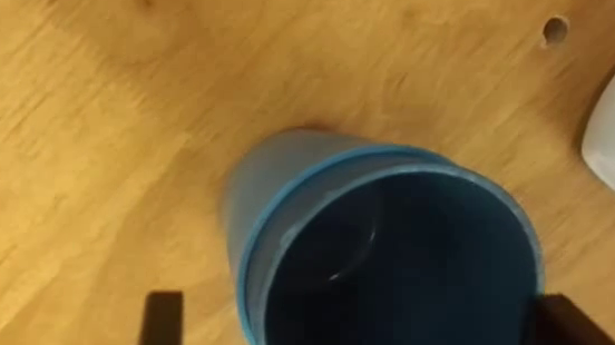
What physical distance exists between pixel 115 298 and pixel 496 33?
172 mm

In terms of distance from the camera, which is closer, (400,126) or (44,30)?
(44,30)

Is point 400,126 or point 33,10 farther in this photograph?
point 400,126

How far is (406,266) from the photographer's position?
0.271 metres

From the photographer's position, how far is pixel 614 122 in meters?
0.315

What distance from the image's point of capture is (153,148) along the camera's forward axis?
0.290 meters

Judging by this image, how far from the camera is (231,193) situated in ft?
0.921

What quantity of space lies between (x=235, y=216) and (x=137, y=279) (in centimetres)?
6.7

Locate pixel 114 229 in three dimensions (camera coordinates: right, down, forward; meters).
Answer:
(-0.071, 0.021, 0.293)

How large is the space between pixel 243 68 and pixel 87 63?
0.179 feet

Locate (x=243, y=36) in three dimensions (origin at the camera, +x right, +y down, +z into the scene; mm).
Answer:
(-23, -47, 290)

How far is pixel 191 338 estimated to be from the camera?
31.2 centimetres

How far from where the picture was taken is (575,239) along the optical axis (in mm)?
349

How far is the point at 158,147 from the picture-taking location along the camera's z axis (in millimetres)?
291

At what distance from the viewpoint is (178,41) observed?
28.4 cm

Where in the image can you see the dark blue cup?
(403,303)

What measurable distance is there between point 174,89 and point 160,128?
0.015m

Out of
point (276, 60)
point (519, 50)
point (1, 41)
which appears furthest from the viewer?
point (519, 50)
